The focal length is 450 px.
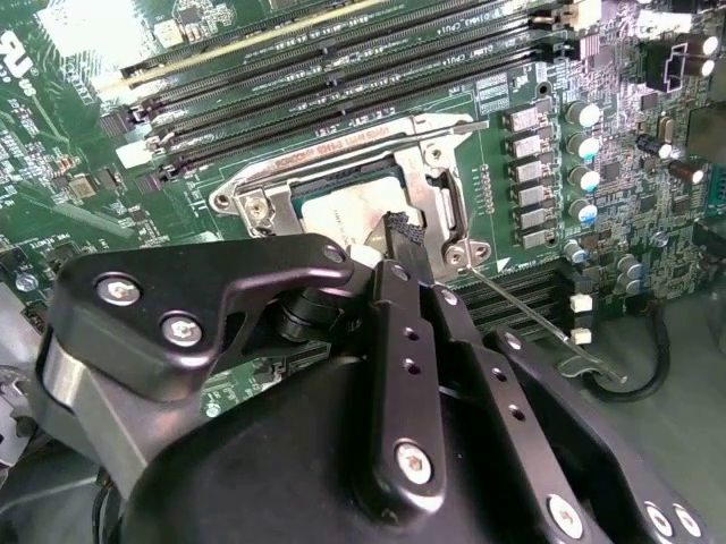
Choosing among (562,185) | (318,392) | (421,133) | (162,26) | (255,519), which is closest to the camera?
(255,519)

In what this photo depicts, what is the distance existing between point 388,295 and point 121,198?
0.12 meters

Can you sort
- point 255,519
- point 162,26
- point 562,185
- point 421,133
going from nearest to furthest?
point 255,519 < point 162,26 < point 421,133 < point 562,185

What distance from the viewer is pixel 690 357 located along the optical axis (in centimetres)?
20.0

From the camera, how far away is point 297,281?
0.340ft

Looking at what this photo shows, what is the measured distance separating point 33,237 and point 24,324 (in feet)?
0.20

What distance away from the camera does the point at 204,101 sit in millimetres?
149

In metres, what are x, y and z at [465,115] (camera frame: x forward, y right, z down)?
(0.164, 0.038, -0.056)

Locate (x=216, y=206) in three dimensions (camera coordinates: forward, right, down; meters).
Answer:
(0.172, -0.056, -0.024)

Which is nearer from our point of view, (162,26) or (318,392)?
(318,392)

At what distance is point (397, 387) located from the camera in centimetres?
7.8

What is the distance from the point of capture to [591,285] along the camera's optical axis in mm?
188

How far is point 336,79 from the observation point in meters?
0.15

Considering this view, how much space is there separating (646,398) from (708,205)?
0.09m

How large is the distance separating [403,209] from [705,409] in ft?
0.48

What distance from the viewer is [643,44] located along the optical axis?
159 millimetres

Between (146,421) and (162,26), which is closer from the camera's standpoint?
(146,421)

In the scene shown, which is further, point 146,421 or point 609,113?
point 609,113

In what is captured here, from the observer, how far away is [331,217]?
0.17m

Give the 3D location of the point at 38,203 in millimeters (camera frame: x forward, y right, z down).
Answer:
(164, -119, -24)

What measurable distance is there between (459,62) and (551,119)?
0.04 meters

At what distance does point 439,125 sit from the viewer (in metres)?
0.16
